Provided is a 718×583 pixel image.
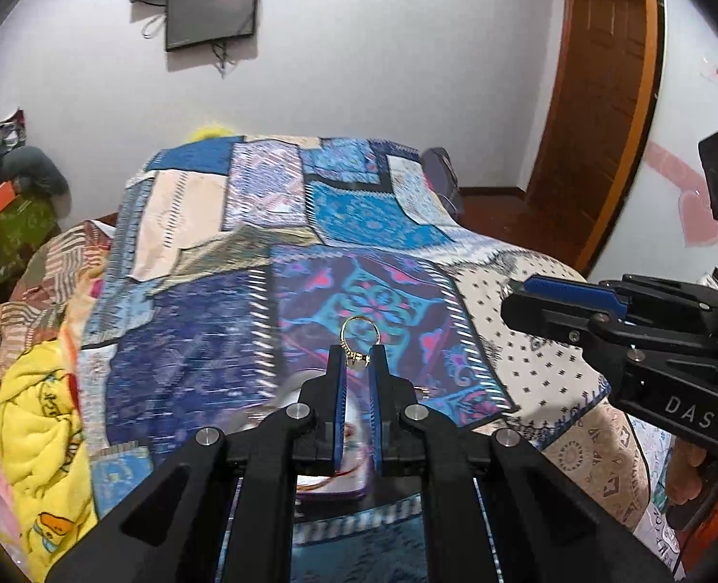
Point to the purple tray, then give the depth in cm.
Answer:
(332, 492), 15.0 cm

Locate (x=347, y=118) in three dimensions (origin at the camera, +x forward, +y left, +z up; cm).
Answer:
(130.2, 6.0, 86.7)

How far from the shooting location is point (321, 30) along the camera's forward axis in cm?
93.1

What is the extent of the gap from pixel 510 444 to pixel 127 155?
1.62 meters

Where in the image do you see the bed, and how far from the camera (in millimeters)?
[205,336], 245 millimeters

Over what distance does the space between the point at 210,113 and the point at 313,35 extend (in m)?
0.59

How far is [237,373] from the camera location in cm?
23.3

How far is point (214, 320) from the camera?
257 mm

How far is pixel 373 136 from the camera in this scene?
1.42 m

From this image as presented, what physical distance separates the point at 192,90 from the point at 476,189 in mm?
1875

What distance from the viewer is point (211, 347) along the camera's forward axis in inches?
9.52

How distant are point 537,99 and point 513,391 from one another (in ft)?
7.27

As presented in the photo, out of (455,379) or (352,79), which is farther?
(352,79)

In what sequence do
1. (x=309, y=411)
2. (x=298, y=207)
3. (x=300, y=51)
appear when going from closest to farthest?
(x=309, y=411) → (x=298, y=207) → (x=300, y=51)

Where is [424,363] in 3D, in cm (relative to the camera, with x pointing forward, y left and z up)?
(27.2, -6.2, -6.9)

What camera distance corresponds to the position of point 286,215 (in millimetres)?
552

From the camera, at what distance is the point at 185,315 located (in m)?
0.26

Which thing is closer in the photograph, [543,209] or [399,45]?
[399,45]

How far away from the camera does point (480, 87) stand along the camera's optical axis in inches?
52.84

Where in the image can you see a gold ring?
(359, 329)
